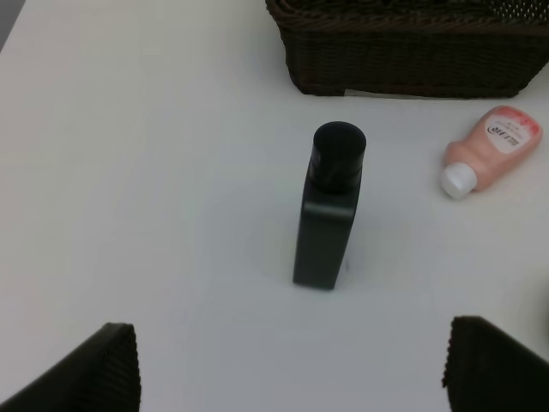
Of the two, the point at (x=43, y=367) and the point at (x=142, y=171), the farther is the point at (x=142, y=171).
By my estimate, the point at (x=121, y=211) is 17.2 inches from the camera.
The distance between the camera and the point at (x=417, y=296) comes out to 15.9 inches.
The point at (x=415, y=305) is at a depth of 15.7 inches.
The point at (x=221, y=137) has a depth from the camera of 19.4 inches.
The camera depth at the point at (x=12, y=202) is 17.2 inches.
The estimated distance from the point at (x=142, y=171) to the point at (x=221, y=137) is 3.2 inches.
